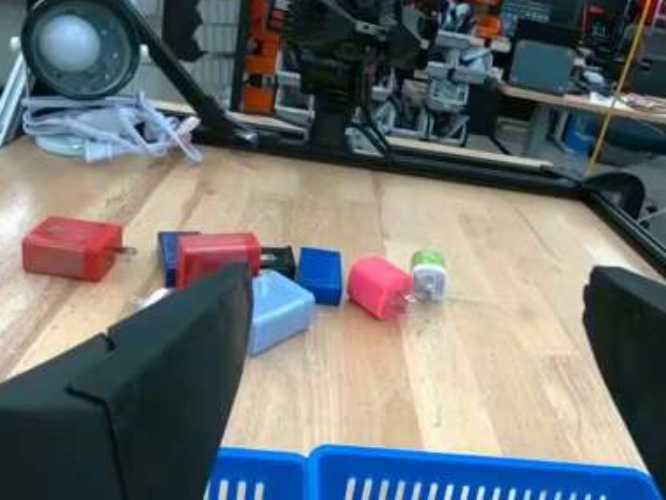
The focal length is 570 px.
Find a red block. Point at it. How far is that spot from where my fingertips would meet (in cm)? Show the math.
Where the fingertips would meet: pixel (414, 281), depth ≈ 10.9 cm
Red block: pixel (70, 246), depth ≈ 40.5 cm
Ahead = object depth − fingertip depth = 40.5 − 10.9 = 29.6 cm
Right of the fingertips ≈ -21.8 cm
Down from the fingertips ≈ 2.6 cm
Distance = √(ahead² + right² + down²) = √(29.6² + (-21.8)² + 2.6²) = 36.9 cm
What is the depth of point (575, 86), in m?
2.51
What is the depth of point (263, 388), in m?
0.34
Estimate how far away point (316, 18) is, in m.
0.53
